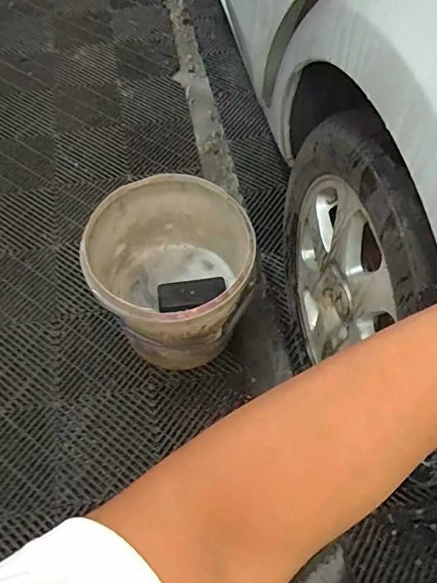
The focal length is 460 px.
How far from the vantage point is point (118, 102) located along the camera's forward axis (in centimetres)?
134.5

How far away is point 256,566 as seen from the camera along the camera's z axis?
0.739ft

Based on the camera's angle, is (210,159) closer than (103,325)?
No

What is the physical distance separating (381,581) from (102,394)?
0.621 metres

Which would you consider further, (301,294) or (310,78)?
(301,294)

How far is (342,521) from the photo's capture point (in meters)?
0.244

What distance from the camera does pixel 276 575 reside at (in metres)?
0.234

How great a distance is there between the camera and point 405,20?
392 mm

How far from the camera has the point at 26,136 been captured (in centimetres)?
132.6

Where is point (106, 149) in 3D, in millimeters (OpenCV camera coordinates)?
(-311, -392, 1274)

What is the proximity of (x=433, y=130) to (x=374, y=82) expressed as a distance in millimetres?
107

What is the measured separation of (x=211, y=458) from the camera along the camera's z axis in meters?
0.237

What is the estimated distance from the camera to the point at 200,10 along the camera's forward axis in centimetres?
159.6

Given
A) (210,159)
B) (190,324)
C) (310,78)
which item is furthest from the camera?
(210,159)

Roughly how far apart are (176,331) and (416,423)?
0.565m

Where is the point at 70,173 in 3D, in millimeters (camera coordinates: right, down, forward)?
(-396, -315, 1227)

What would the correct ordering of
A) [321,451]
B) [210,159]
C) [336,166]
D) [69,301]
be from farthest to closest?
1. [210,159]
2. [69,301]
3. [336,166]
4. [321,451]

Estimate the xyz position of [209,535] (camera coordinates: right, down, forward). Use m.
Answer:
(-0.004, 0.118, 0.224)

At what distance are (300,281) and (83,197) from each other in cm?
63.4

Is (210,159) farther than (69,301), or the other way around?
(210,159)

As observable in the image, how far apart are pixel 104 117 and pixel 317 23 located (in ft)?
3.047

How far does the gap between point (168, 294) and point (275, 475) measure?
28.03 inches

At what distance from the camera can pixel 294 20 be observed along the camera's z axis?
25.61 inches
